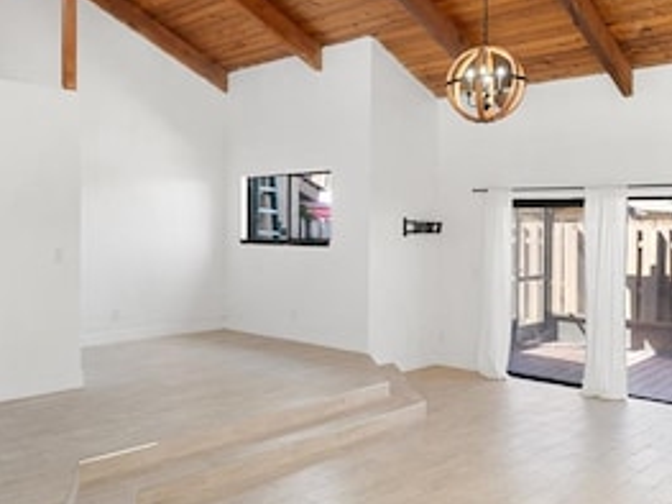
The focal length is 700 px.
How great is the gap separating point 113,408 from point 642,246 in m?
5.66

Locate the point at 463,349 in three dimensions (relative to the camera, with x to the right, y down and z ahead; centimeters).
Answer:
(132, 104, 798)

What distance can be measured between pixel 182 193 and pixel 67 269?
2955 millimetres

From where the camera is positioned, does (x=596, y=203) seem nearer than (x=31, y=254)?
No

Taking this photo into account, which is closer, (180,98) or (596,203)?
(596,203)

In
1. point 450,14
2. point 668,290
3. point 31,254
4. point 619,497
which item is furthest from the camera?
point 668,290

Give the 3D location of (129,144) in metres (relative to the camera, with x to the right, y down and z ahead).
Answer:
(-2.40, -1.24, 7.72)

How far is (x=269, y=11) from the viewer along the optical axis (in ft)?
22.6

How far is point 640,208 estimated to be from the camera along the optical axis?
23.3ft

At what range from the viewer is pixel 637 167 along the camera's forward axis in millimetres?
6717

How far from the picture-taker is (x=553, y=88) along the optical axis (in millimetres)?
7115

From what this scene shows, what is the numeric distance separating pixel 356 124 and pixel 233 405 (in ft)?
11.3

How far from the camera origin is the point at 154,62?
26.0 ft

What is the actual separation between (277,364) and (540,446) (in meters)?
2.39

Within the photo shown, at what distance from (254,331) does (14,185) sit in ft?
12.7

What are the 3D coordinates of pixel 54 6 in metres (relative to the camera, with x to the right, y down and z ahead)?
(-3.03, -2.63, 7.03)

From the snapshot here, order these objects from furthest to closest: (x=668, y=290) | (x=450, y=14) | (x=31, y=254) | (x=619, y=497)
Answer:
(x=668, y=290) > (x=450, y=14) > (x=31, y=254) > (x=619, y=497)

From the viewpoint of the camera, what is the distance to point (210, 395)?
533cm

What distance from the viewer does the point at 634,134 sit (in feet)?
22.0

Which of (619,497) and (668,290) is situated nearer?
(619,497)

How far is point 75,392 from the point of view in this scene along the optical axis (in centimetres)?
534

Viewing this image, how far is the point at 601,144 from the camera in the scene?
6889 mm

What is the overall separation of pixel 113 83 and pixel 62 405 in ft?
13.2
